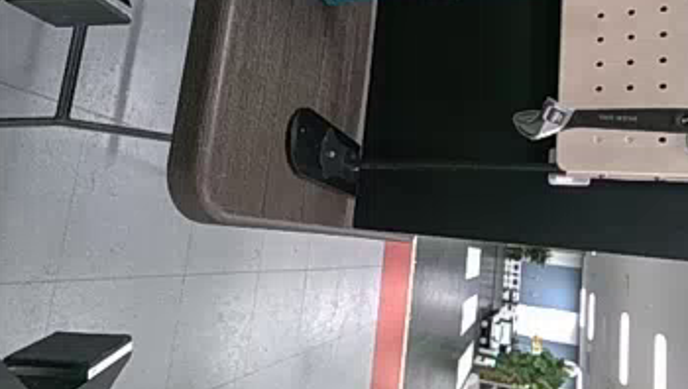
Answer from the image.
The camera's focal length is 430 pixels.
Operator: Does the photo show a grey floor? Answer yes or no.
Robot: yes
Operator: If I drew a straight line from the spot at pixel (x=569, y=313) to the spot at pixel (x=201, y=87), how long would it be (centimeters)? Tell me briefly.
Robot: It comes to 556 cm.
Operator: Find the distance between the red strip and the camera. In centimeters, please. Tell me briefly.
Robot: The red strip sits about 290 cm away.
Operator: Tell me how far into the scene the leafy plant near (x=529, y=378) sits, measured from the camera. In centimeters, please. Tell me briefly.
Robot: Maybe 451 cm.
